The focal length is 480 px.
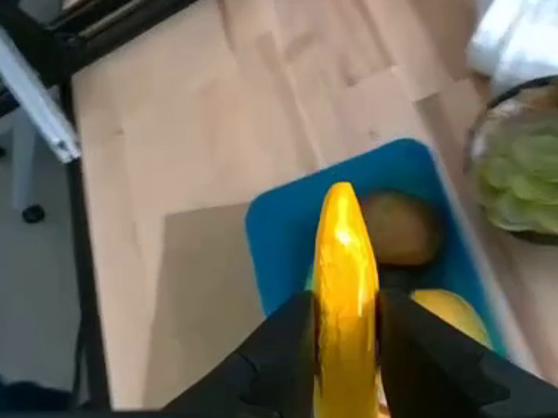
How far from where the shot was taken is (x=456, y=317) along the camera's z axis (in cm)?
28.1

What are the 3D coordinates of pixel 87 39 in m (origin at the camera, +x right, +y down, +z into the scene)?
(-0.209, -0.185, 0.544)

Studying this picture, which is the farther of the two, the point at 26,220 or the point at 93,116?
the point at 26,220

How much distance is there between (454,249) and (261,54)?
26.1 centimetres

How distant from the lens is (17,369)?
1572 mm

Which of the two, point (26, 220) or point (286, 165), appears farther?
point (26, 220)

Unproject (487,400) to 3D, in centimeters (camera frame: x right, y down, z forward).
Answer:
(2.6, 2.4, 5.7)

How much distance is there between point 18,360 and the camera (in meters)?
1.58

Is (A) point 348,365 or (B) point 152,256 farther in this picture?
(B) point 152,256

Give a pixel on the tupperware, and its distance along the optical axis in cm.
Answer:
[402, 171], 30.7 cm

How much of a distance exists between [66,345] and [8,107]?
1.13 m

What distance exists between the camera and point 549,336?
0.29 m

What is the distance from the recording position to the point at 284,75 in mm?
436

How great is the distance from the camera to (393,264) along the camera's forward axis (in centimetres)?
30.9

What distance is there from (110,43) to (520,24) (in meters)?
0.41

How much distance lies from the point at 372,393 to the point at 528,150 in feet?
0.66

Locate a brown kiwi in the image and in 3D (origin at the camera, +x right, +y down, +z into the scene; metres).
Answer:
(398, 226), at (0.074, 0.011, 0.294)

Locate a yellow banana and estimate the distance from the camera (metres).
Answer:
[344,269], 0.101 metres

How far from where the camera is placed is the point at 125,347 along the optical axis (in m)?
0.41

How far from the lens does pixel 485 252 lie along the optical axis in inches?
12.49
